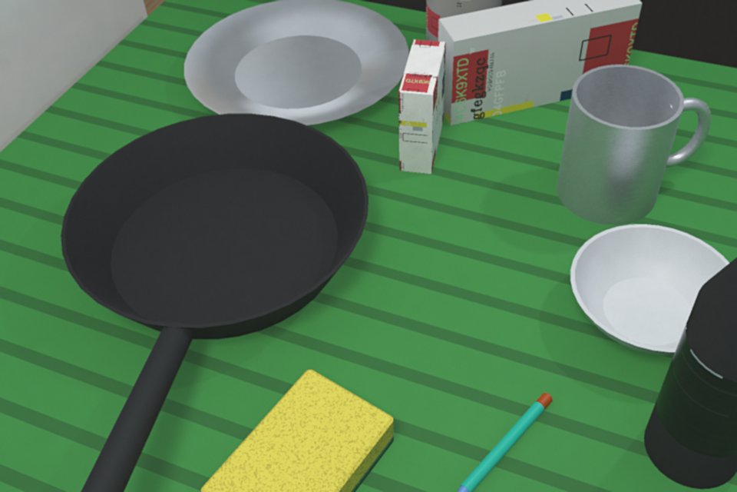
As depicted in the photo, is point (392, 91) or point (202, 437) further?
point (392, 91)

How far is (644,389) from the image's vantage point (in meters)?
0.57

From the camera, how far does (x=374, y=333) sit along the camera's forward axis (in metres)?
0.61

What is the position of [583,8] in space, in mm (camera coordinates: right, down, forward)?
(193, -212, 737)

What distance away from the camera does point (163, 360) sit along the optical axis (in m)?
0.54

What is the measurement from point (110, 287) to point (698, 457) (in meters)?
0.43

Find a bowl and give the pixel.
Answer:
(642, 283)

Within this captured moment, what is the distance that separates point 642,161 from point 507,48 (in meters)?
0.17

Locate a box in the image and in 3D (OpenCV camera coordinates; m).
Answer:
(530,53), at (0.146, -0.174, 0.744)

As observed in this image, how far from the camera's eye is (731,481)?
0.52 m

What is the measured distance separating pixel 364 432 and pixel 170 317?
0.627 ft

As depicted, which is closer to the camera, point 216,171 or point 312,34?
point 216,171

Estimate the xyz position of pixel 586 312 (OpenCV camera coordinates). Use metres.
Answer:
(0.152, 0.046, 0.574)

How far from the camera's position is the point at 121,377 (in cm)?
59.3

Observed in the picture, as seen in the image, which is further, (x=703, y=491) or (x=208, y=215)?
(x=208, y=215)

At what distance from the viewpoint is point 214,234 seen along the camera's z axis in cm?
68.4

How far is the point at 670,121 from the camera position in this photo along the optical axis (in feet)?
2.01

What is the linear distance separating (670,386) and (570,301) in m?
0.15

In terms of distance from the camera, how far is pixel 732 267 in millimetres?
421
